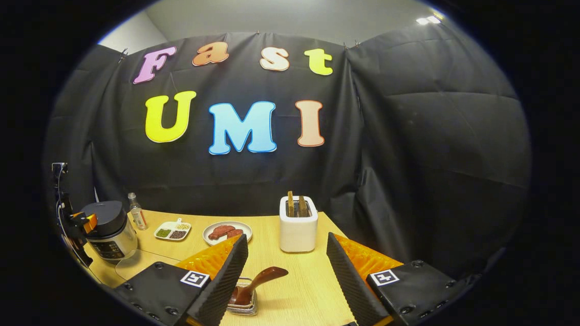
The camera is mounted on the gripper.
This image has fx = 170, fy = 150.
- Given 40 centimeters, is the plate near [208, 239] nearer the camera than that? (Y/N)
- N
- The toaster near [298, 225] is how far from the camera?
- ~45.2 centimeters
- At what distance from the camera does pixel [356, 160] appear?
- ~96.7 centimeters
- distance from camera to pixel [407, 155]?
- ~62.9 centimeters
